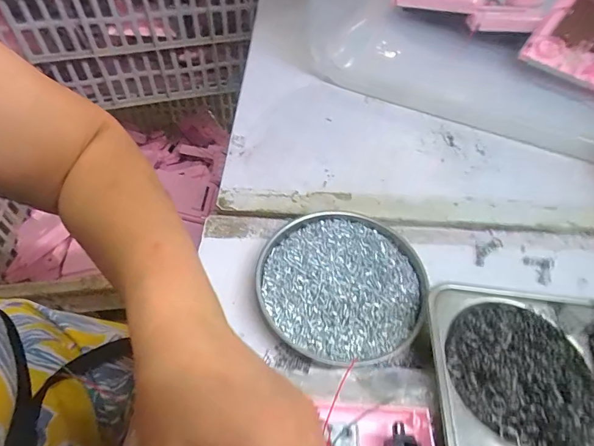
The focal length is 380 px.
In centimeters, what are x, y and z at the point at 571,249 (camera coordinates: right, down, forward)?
(26.0, 2.5, 35.9)

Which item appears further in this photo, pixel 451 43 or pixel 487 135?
pixel 451 43

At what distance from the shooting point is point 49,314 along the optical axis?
38.7 cm

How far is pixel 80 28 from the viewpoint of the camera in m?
0.73

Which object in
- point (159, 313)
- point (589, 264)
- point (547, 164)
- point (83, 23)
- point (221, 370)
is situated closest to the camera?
point (221, 370)

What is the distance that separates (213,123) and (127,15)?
0.56m

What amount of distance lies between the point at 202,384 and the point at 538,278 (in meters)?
0.31

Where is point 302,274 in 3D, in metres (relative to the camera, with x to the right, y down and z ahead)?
(0.005, 0.043, 0.316)

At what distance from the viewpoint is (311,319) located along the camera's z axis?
0.986 feet

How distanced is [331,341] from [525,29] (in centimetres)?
55.6

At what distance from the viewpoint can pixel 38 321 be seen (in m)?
0.37

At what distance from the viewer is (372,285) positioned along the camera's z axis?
1.053 feet

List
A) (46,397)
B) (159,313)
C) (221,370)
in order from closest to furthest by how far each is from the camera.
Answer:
1. (221,370)
2. (159,313)
3. (46,397)

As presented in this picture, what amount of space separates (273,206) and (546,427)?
10.42 inches

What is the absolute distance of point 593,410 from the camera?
23.1cm

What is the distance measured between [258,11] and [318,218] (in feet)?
1.94

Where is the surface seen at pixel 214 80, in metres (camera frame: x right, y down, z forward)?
(-0.197, -0.340, 0.907)

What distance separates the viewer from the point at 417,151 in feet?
1.41

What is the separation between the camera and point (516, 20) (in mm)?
571

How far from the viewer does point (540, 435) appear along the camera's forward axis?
9.02 inches

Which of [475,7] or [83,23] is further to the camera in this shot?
[83,23]

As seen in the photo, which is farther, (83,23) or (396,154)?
(83,23)

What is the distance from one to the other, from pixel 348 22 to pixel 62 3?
522 millimetres
